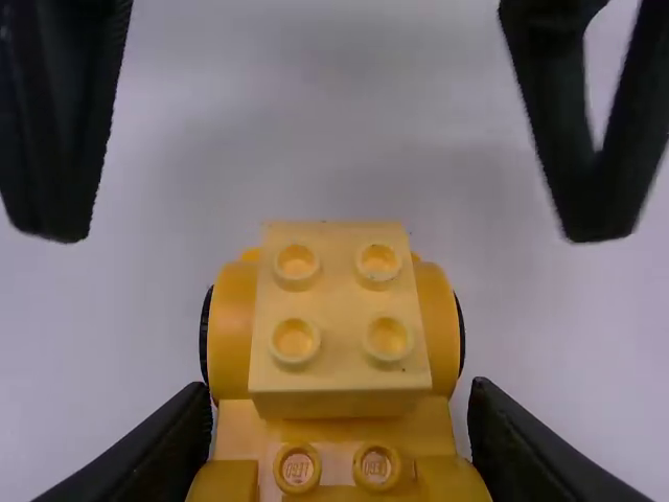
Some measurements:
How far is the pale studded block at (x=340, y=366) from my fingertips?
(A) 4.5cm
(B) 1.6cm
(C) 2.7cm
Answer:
(C)
